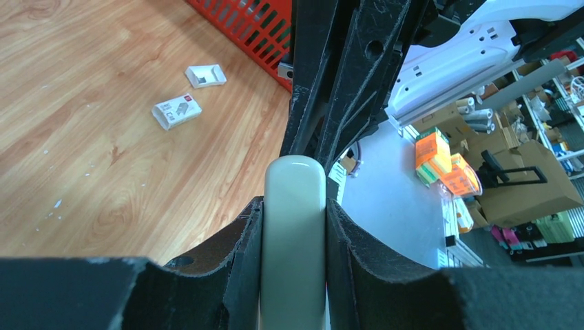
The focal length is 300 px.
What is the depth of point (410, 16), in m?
0.16
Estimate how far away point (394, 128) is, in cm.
83.5
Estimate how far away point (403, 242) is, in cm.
63.8
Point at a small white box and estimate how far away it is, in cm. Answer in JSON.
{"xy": [177, 110], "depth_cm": 38.0}
